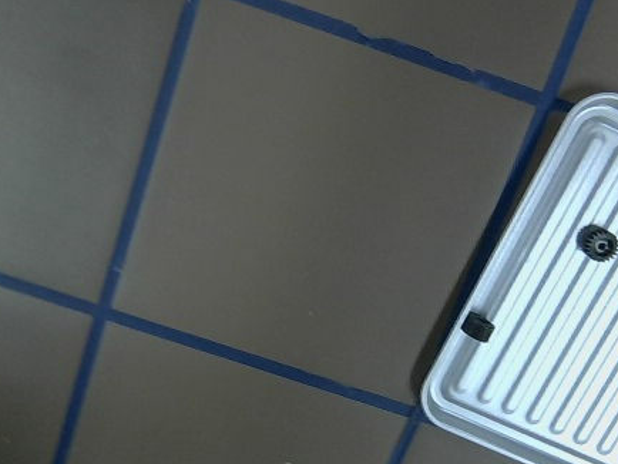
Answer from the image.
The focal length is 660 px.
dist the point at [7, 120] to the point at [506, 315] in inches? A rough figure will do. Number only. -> 15
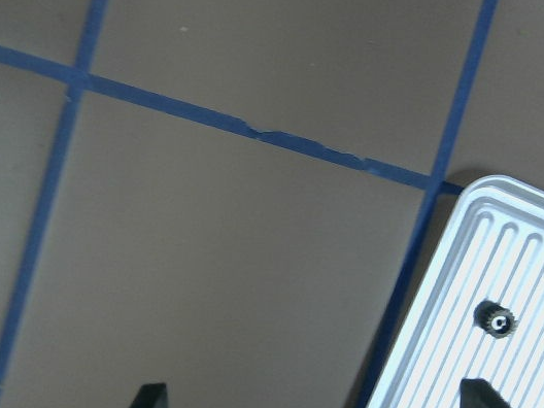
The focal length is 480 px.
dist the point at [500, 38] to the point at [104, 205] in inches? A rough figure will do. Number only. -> 11
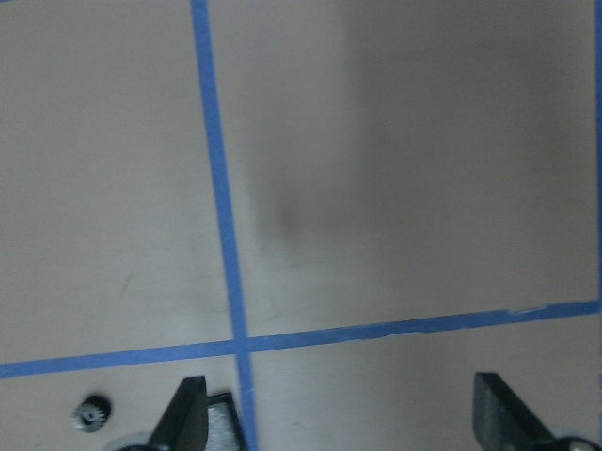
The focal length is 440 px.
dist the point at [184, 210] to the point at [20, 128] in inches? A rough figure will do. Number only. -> 5
